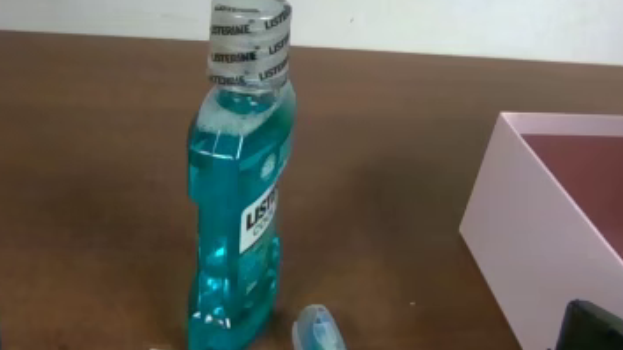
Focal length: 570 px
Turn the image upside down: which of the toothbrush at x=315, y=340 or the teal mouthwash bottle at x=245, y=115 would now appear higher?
The toothbrush.
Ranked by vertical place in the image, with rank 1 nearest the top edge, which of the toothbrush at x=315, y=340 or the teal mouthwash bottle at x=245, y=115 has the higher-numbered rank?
The toothbrush.
